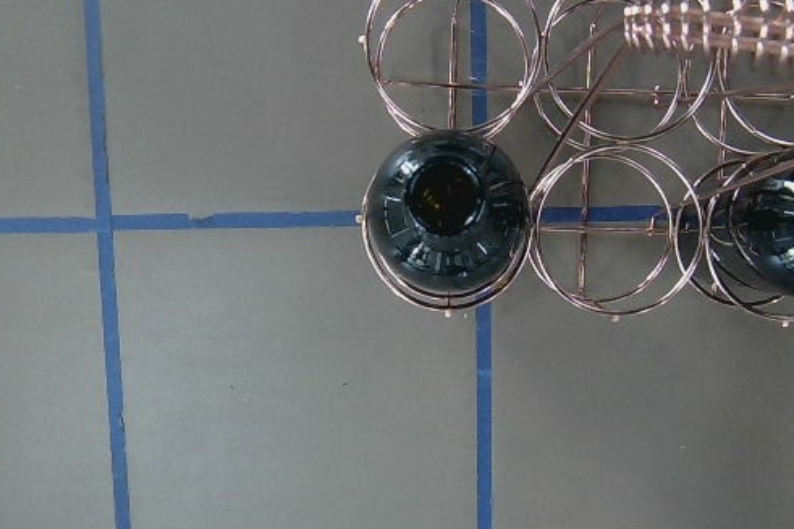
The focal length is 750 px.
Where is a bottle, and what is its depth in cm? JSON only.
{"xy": [447, 219], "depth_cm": 23.4}
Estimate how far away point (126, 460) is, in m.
0.499
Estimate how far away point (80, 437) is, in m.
0.497
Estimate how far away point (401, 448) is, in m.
0.502
